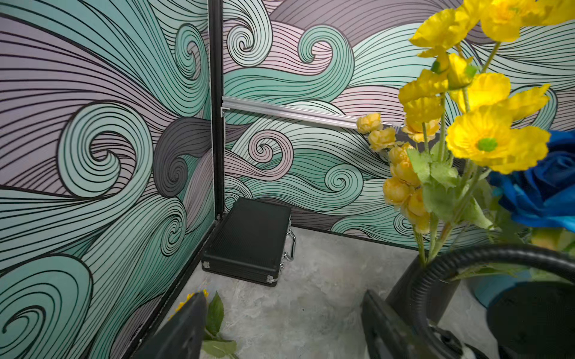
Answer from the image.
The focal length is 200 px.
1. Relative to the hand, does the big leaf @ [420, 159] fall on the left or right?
right
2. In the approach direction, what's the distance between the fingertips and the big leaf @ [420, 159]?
about 20.1 centimeters
